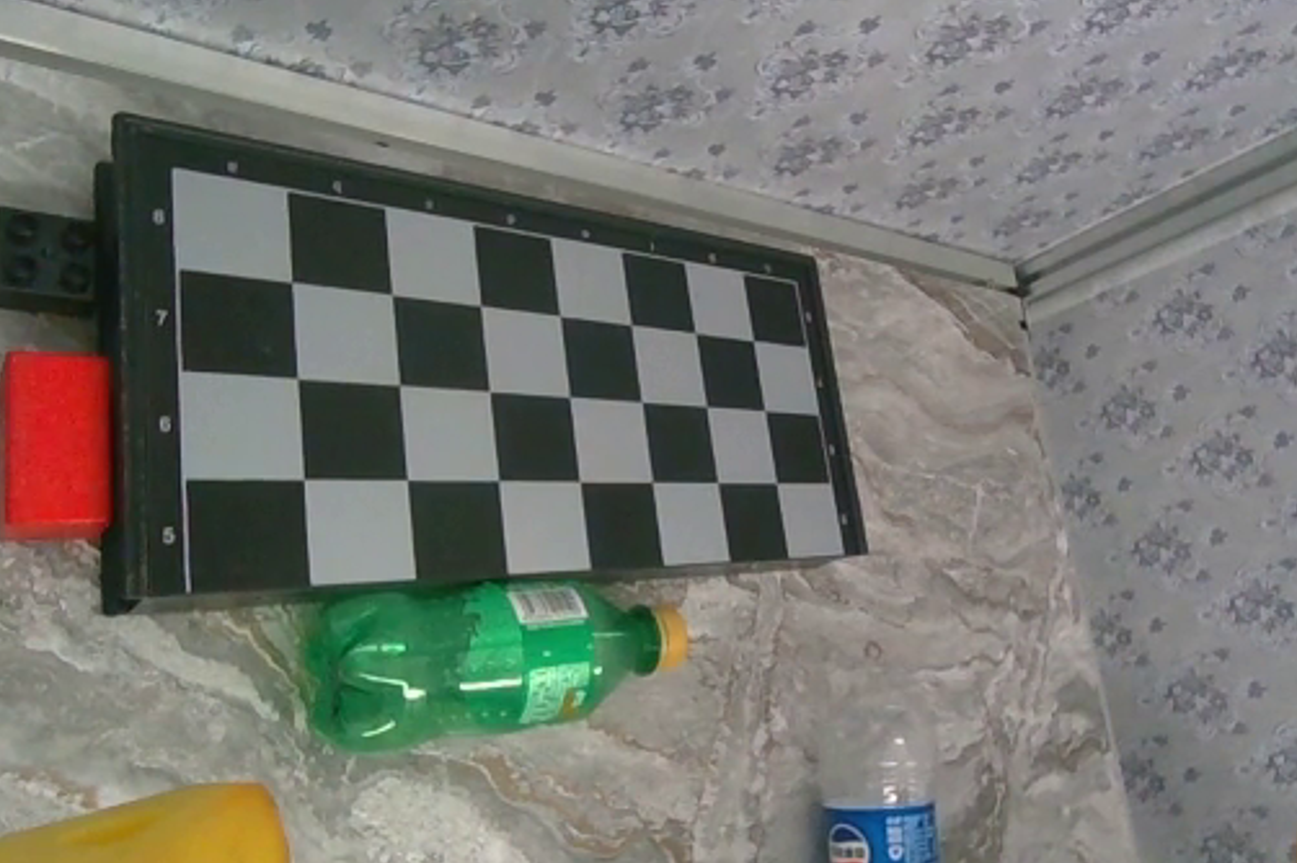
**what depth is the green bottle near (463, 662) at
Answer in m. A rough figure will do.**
~0.38 m

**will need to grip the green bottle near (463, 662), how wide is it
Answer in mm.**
~56 mm

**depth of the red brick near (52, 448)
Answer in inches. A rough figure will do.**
~13 in

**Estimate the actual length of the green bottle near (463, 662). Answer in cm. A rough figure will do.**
~16 cm

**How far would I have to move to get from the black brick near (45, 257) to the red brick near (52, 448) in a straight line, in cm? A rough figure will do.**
~8 cm

